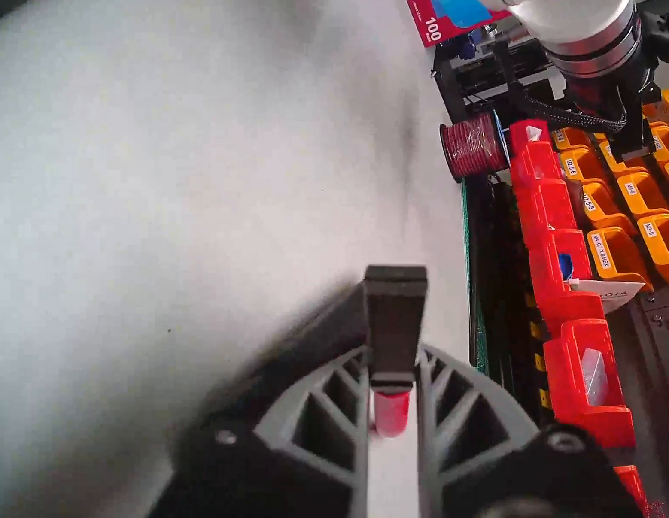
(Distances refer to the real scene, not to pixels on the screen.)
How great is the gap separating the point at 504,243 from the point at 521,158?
0.21 meters

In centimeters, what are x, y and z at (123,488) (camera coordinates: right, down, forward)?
(-6.0, 6.4, 11.5)

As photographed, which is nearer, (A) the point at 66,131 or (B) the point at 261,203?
(A) the point at 66,131

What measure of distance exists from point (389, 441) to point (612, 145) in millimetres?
322

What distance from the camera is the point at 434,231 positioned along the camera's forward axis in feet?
1.48

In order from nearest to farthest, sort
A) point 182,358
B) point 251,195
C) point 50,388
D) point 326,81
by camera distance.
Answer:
1. point 50,388
2. point 182,358
3. point 251,195
4. point 326,81

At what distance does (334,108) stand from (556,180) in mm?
409

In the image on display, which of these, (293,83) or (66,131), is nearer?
(66,131)

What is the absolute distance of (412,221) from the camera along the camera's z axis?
39.0 cm

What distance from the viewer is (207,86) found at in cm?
18.6

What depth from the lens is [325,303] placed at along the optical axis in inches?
8.99

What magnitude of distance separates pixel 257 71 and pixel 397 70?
1.000ft

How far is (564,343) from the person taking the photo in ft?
1.33

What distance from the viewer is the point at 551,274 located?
46.4 centimetres

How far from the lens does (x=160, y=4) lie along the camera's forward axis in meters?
0.17

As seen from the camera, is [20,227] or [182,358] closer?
[20,227]

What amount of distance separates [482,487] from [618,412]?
382mm

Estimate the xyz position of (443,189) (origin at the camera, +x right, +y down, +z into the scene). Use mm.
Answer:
(142, -92, 539)

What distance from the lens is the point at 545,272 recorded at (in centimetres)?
47.2

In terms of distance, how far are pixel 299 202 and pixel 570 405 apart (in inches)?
13.10

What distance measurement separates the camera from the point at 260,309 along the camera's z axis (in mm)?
184

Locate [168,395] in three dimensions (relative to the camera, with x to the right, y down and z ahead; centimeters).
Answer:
(-5.4, 4.3, 13.6)

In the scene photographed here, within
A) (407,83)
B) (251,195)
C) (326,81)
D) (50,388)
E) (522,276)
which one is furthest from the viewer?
(522,276)
